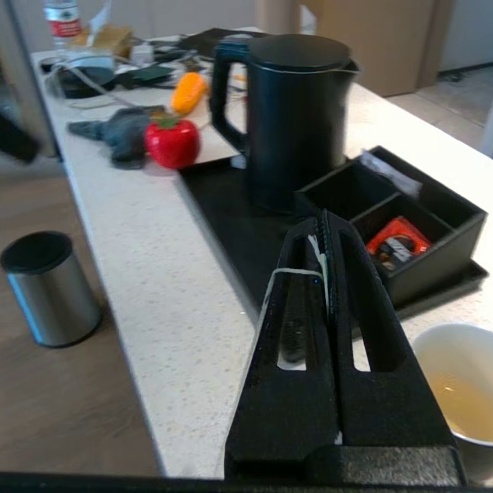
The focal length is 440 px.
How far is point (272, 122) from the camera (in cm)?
51.4
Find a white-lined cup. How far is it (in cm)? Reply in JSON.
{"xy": [484, 385], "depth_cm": 31.2}
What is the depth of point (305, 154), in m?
0.53
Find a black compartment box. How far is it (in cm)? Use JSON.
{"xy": [393, 233], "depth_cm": 46.7}
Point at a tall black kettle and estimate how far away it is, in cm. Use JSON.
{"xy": [294, 116], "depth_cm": 50.3}
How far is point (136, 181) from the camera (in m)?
0.64
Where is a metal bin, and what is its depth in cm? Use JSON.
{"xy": [47, 287], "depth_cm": 135.2}
